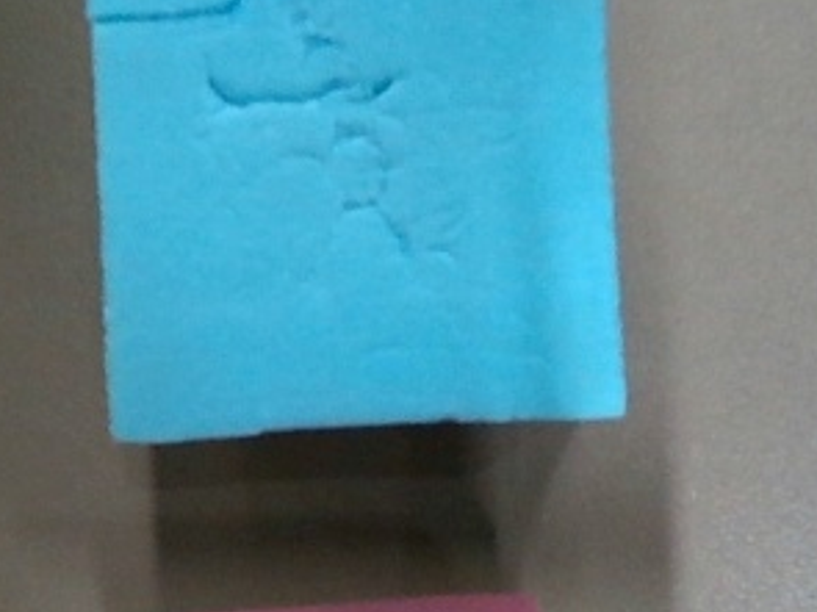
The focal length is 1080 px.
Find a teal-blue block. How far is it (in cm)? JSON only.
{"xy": [353, 134], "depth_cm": 12.5}
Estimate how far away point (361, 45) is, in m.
0.124
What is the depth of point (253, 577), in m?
0.186
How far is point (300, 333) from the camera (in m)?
0.125
